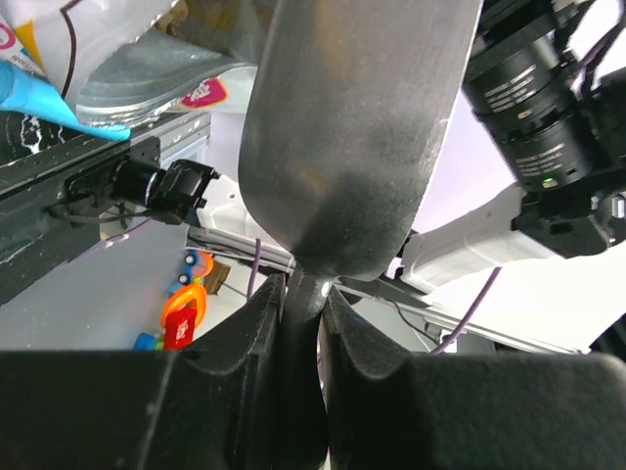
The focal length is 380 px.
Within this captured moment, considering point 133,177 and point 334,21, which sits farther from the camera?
point 133,177

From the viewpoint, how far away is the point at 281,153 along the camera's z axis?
0.314 feet

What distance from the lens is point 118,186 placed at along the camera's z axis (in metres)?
0.531

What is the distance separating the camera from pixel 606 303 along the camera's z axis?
769 mm

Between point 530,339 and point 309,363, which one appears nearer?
point 309,363

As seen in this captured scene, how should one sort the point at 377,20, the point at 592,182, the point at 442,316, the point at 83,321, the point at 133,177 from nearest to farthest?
1. the point at 377,20
2. the point at 592,182
3. the point at 133,177
4. the point at 83,321
5. the point at 442,316

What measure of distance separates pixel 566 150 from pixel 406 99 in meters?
0.224

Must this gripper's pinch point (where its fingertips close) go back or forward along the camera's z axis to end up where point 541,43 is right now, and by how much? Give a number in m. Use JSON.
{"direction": "forward", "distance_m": 0.072}

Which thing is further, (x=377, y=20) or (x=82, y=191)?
(x=82, y=191)

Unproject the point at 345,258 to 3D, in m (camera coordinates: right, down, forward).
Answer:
(0.011, 0.005, 0.104)

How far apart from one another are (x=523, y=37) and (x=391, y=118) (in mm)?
181

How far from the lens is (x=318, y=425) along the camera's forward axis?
97mm

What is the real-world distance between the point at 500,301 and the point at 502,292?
2.3 centimetres

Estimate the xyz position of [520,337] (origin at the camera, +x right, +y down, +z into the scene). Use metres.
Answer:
(0.480, 0.221, 0.848)

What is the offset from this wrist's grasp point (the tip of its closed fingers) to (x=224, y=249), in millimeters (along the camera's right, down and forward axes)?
(-178, 6, 700)

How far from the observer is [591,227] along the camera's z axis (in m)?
0.272

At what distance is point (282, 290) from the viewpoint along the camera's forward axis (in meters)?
0.124

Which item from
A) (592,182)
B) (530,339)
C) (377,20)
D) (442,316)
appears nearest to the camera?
(377,20)

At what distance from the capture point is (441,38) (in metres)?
0.084

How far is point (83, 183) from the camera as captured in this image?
0.481 meters

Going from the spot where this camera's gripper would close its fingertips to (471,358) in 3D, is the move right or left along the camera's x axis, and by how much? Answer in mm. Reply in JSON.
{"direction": "right", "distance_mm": 17}

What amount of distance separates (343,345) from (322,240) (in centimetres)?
3.2

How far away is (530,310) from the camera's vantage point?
0.809m

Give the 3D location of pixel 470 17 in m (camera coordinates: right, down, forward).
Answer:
(0.037, -0.049, 0.084)

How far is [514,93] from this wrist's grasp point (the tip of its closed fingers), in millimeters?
191

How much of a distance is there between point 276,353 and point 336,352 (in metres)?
0.029

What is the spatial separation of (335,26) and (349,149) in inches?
1.06
